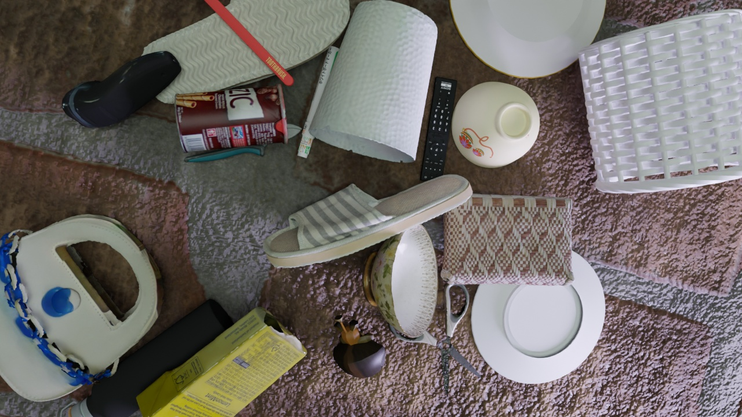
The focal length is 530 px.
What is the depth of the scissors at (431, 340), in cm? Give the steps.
Edges: (462, 284), (447, 393)
Actual size across the view ≈ 15.4 cm
Size in pixels = √((462 - 447)² + (393 - 284)²) = 110 px
Distance from the camera = focal length × actual size / size in pixels = 530 × 15.4 / 110 = 74.2 cm
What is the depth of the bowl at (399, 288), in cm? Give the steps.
Edges: (407, 229), (413, 338)
Actual size across the view ≈ 14.0 cm
Size in pixels = √((413 - 407)² + (338 - 229)²) = 109 px
Distance from the camera = focal length × actual size / size in pixels = 530 × 14.0 / 109 = 68.1 cm
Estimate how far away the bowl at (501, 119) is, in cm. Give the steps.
Edges: (451, 124), (540, 124)
Actual size across the view ≈ 11.6 cm
Size in pixels = 540 - 451 = 89 px
Distance from the camera = focal length × actual size / size in pixels = 530 × 11.6 / 89 = 69.1 cm
